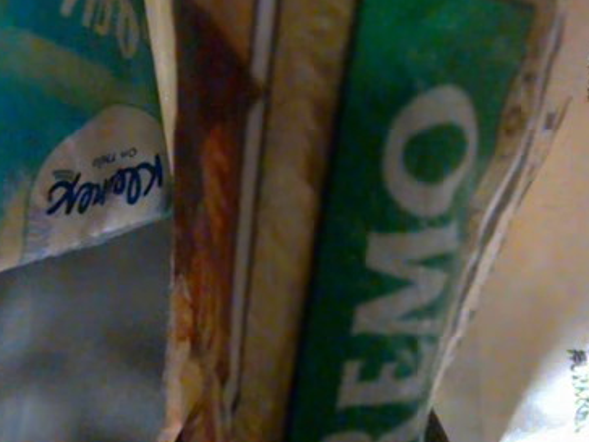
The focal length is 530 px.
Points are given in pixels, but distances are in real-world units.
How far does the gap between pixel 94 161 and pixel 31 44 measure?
22mm

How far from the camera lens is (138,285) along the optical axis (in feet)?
0.43

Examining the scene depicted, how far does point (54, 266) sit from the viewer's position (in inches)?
5.25

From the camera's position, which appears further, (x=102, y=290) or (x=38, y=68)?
(x=102, y=290)

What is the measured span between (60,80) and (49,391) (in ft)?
0.31

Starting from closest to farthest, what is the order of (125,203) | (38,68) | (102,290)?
(38,68), (125,203), (102,290)

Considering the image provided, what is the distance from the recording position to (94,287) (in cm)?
13.4

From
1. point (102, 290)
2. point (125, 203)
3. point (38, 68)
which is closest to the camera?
point (38, 68)

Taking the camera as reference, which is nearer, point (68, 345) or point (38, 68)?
point (38, 68)

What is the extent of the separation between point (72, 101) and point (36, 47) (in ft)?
0.03

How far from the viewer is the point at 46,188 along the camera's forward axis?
86 millimetres

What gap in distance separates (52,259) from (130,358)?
1.25 inches

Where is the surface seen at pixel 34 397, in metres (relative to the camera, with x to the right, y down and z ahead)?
(-0.069, 0.047, 0.143)

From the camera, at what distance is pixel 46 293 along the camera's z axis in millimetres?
135

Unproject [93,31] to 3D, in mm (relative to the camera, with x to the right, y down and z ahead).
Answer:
(-32, -30, 84)

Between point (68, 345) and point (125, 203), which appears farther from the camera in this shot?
point (68, 345)

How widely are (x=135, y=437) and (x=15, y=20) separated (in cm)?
11.1

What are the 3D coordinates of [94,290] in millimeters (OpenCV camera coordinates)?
(-50, 17, 134)

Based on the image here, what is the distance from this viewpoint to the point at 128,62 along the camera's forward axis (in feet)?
0.30

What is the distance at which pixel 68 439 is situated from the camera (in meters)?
0.14

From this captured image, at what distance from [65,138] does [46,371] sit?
0.08 metres

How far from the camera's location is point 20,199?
0.271 feet

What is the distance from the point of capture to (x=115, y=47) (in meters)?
0.09
